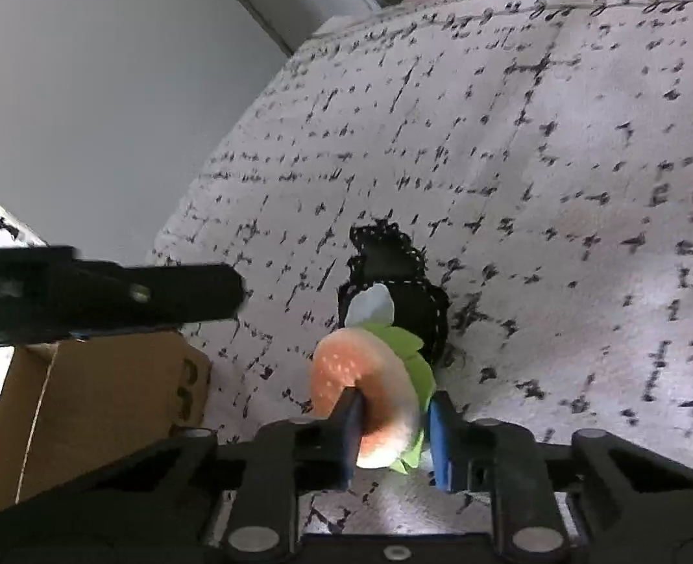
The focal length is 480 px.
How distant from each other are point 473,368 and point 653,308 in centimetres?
7.2

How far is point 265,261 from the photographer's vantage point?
0.317m

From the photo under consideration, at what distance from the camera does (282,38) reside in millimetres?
1428

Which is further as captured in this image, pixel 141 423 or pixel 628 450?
pixel 141 423

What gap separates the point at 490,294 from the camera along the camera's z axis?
191mm

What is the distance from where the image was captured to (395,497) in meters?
0.164

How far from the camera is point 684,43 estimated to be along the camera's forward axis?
18.0 centimetres

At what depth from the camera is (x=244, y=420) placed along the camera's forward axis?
0.249 meters

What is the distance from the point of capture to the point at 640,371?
0.432 ft

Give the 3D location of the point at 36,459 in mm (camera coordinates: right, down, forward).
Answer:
(-148, 81, 182)

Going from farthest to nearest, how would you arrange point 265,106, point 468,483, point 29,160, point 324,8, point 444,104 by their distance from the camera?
point 324,8
point 29,160
point 265,106
point 444,104
point 468,483

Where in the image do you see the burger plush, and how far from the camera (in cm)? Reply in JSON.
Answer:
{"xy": [368, 385], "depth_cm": 13.6}

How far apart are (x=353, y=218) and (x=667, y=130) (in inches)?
6.97

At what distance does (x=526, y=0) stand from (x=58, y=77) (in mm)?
1251

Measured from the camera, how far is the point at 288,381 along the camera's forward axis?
24.5 cm

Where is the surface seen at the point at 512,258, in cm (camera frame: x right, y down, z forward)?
(6.9, -1.0, 19.3)

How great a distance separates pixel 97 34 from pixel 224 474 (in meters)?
1.410

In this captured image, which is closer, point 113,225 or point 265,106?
point 265,106
